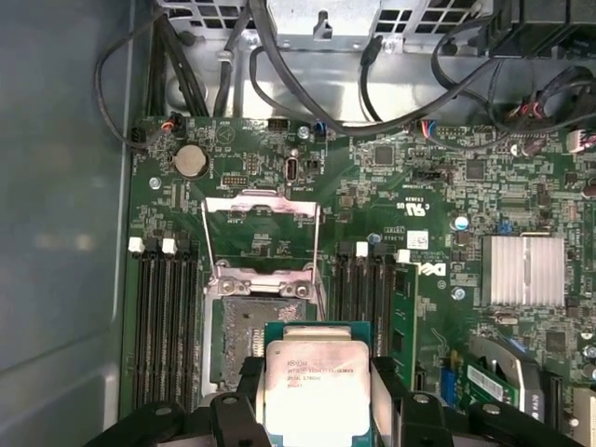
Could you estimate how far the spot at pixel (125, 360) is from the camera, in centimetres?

About 23.2 centimetres.

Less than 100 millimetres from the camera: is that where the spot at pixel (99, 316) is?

No.

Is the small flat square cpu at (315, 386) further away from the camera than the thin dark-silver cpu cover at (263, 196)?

No.

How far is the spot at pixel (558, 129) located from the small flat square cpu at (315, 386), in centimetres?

About 22.0 centimetres.

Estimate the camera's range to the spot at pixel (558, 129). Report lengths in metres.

About 0.233 metres.

